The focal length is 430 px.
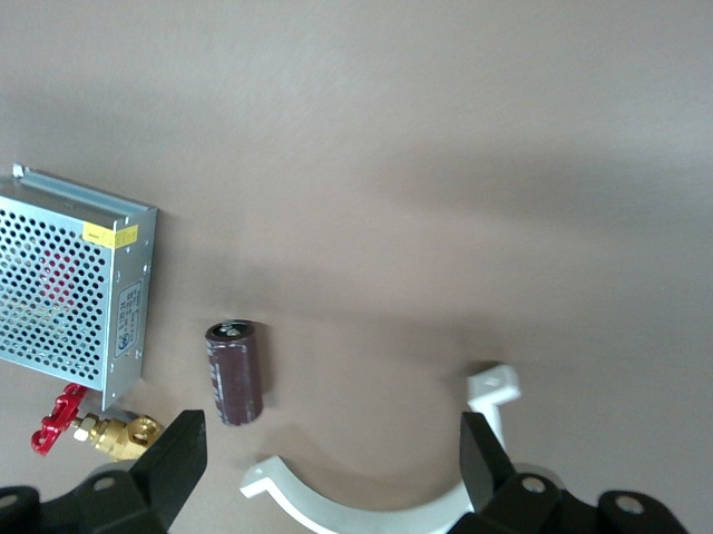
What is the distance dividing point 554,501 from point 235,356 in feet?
0.665

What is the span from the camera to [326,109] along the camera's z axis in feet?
0.757

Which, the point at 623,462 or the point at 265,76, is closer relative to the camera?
the point at 265,76

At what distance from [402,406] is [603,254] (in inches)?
5.97

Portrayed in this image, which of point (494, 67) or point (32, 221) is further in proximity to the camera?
point (32, 221)

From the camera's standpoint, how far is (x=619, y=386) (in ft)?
0.843

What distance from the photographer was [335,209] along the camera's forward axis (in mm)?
248

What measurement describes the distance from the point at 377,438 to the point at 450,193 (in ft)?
0.565

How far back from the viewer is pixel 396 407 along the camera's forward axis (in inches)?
11.19

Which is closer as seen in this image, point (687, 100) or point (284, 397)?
point (687, 100)

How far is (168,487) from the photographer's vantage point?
122 mm

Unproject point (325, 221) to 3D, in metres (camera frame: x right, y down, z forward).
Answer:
(-0.020, -0.029, 0.251)

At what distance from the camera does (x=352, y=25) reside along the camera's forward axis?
0.708 ft

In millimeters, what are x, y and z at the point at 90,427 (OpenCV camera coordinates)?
(-188, 109, 298)

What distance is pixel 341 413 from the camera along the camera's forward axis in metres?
0.292

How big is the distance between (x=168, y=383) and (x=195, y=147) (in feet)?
0.548

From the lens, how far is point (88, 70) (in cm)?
24.2

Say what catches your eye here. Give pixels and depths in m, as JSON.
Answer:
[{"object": "brass valve", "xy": [100, 428], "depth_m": 0.300}, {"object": "perforated metal box", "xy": [66, 289], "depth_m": 0.247}, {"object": "capacitor", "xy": [235, 373], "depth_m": 0.264}]
